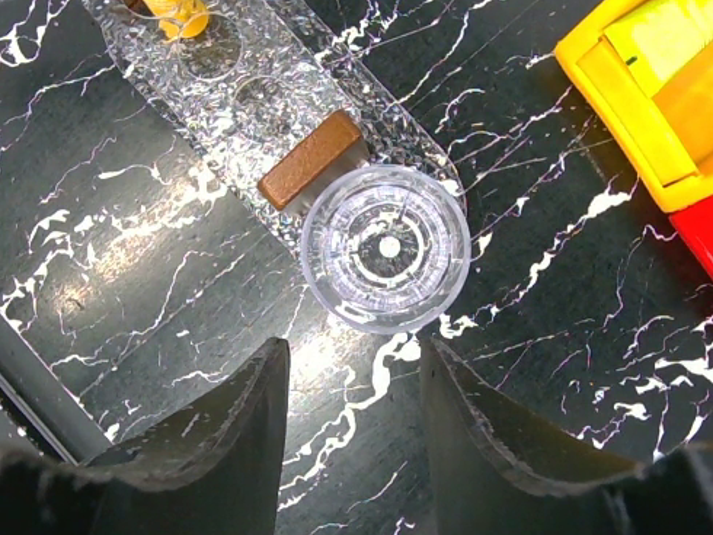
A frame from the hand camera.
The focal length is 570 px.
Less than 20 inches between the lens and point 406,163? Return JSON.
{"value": true}

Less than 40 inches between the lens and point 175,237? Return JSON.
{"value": true}

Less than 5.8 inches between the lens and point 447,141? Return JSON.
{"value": false}

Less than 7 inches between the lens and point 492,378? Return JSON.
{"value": false}

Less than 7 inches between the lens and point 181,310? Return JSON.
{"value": false}

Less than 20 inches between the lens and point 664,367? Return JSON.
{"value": true}

